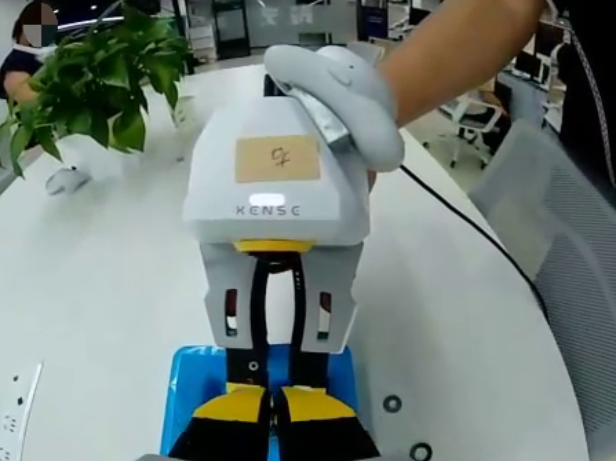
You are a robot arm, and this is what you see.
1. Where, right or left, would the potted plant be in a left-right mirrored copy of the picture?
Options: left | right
right
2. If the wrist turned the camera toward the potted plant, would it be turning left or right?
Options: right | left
left
